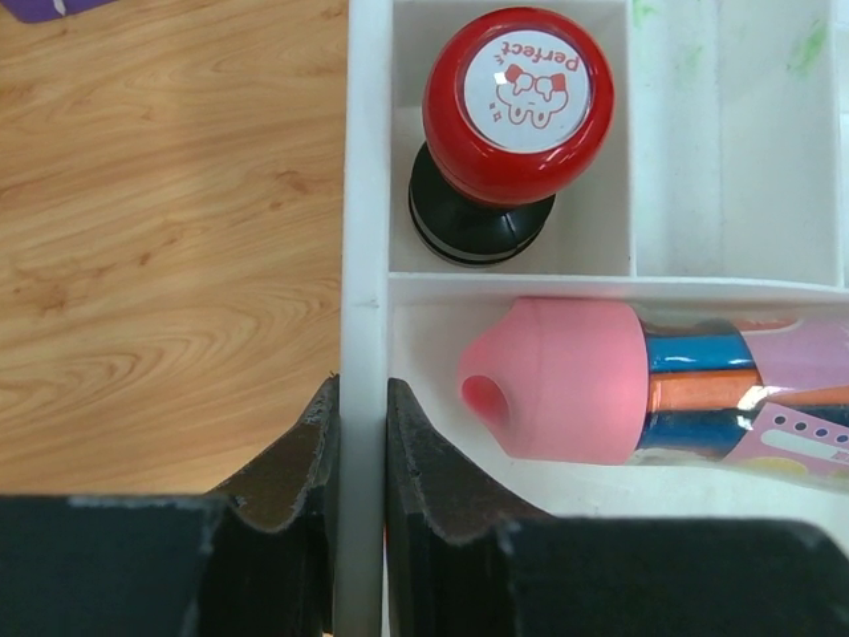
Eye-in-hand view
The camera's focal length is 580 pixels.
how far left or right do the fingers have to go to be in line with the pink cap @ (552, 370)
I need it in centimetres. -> 4 to the right
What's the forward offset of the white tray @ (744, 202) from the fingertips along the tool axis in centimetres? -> 5
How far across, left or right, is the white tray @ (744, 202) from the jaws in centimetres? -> 11 to the right
